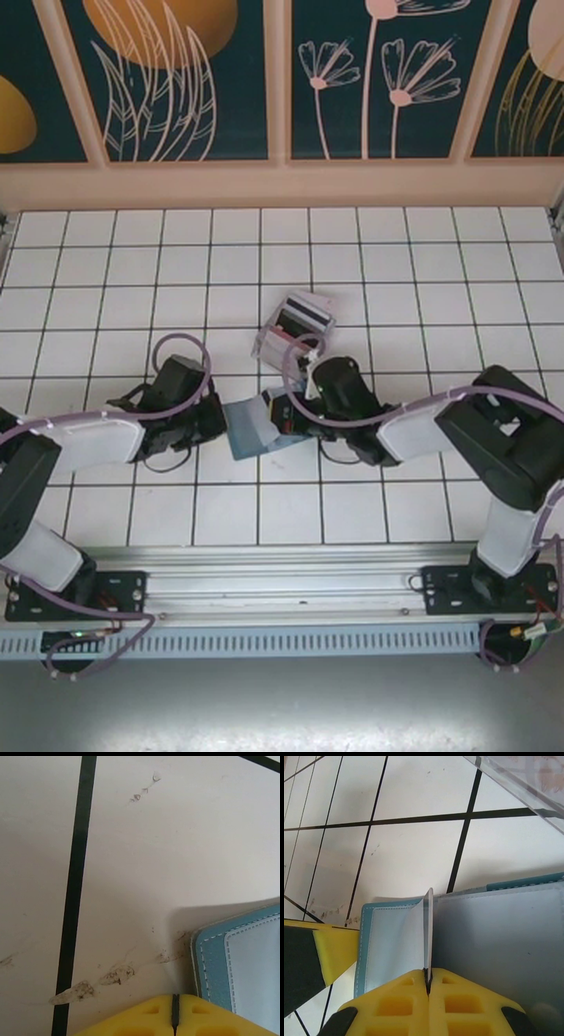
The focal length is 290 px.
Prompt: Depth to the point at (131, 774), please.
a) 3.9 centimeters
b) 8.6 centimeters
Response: b

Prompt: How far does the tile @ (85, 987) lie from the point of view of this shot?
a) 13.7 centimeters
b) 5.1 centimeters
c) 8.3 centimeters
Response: c

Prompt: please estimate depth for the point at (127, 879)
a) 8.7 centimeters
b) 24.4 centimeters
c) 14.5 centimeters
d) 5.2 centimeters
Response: a

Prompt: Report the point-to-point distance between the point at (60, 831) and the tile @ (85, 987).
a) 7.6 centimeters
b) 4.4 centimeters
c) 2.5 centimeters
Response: b

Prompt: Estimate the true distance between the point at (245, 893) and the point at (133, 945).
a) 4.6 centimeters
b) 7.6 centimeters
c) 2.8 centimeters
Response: a

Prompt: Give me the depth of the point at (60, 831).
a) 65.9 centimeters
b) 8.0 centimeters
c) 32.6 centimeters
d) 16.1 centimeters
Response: b

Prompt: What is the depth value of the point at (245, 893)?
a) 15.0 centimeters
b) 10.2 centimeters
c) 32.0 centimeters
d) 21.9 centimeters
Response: b

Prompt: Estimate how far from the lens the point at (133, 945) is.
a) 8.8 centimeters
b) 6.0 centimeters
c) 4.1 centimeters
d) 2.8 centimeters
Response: a

